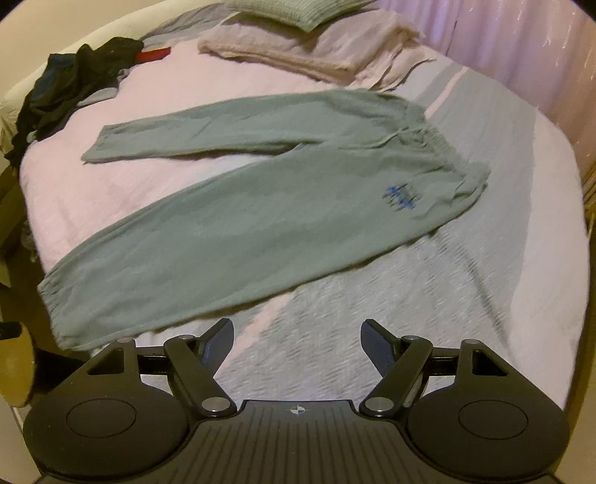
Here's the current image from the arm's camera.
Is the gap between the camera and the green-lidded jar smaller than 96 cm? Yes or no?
no green-lidded jar in view
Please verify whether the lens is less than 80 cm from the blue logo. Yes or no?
yes
